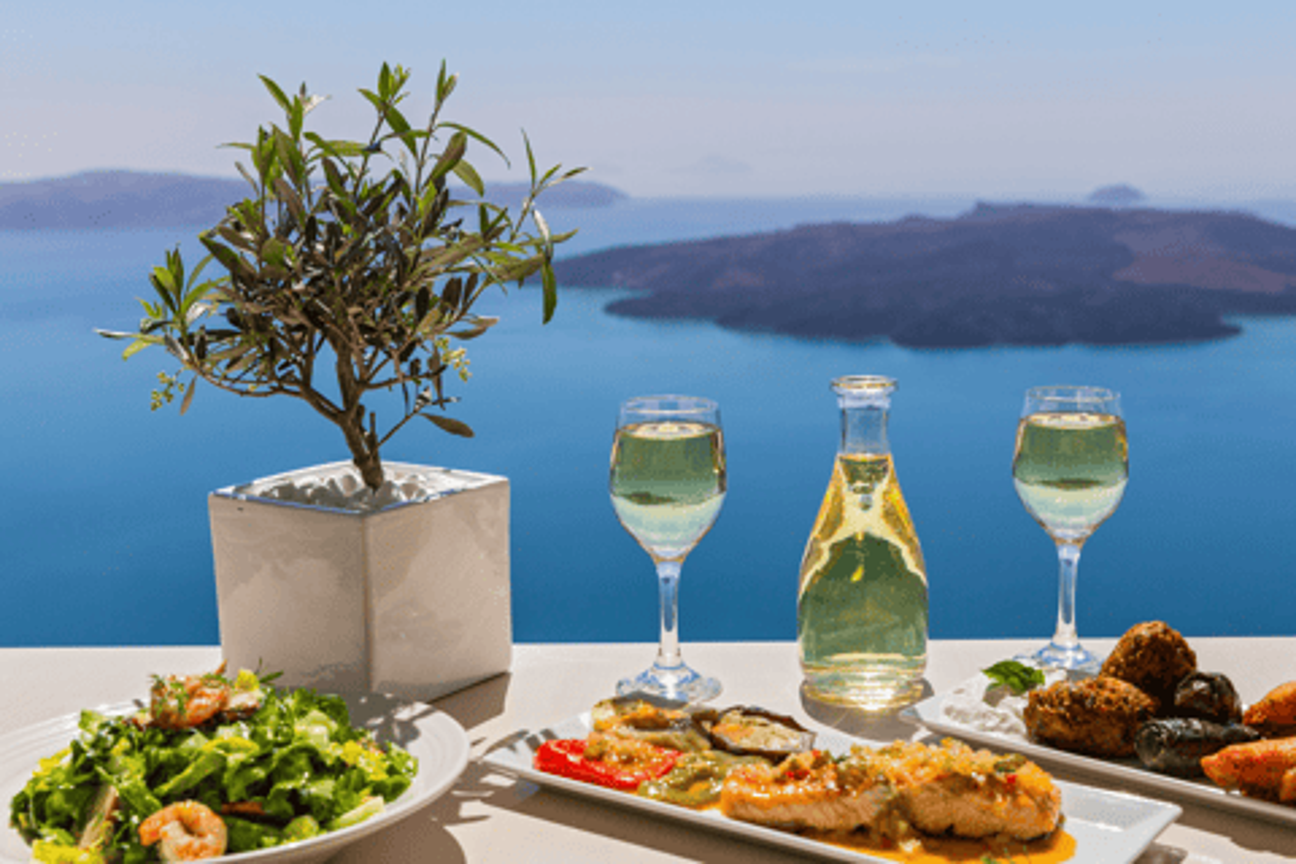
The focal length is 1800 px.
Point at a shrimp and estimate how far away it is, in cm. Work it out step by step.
Position in the image: (187, 700)
Opposite edges: (149, 711), (228, 687)
Apparent size = √((228 − 149)² + (711 − 687)²) = 83 px
Real size ≈ 4.1 cm
Depth = focal length × real size ÷ apparent size = 1800 × 4.1 ÷ 83 = 88.9 cm
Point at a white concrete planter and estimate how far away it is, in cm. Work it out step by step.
Position in the image: (368, 587)
Opposite edges: (217, 581), (508, 592)
Apparent size = √((508 − 217)² + (592 − 581)²) = 291 px
Real size ≈ 17.2 cm
Depth = focal length × real size ÷ apparent size = 1800 × 17.2 ÷ 291 = 106.4 cm
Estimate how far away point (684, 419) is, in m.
1.041
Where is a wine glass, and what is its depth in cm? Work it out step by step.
Position in the image: (668, 514)
Opposite edges: (668, 398), (670, 697)
Apparent size = √((670 − 668)² + (697 − 398)²) = 299 px
Real size ≈ 17.3 cm
Depth = focal length × real size ÷ apparent size = 1800 × 17.3 ÷ 299 = 104.1 cm
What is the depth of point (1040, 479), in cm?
108.2
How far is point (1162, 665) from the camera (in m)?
0.993
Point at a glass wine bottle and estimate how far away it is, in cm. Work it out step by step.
Position in the image: (862, 568)
Opposite edges: (862, 708), (865, 376)
Apparent size = √((865 − 862)² + (708 − 376)²) = 332 px
Real size ≈ 19.5 cm
Depth = focal length × real size ÷ apparent size = 1800 × 19.5 ÷ 332 = 105.7 cm
